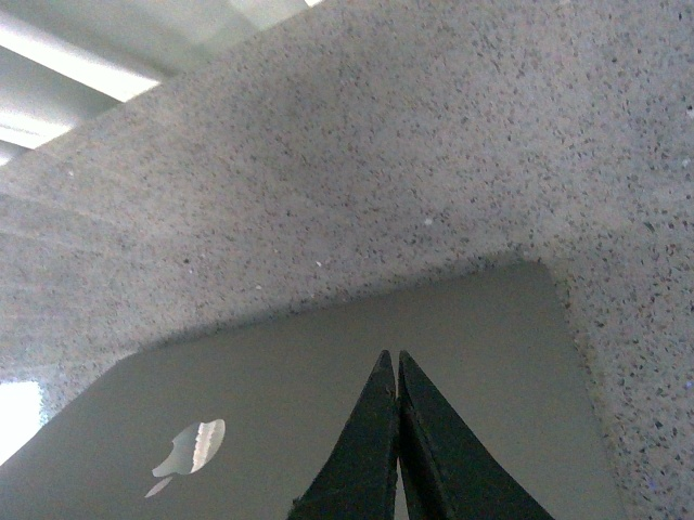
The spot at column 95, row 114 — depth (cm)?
40.0cm
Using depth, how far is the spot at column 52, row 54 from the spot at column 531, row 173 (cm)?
33.6cm
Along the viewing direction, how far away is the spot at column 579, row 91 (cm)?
22.2cm
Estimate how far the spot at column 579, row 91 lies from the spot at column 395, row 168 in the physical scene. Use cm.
10.4cm
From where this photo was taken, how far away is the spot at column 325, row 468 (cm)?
6.3cm
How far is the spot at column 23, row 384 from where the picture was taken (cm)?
39.2cm
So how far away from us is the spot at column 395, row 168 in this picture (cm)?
26.1cm
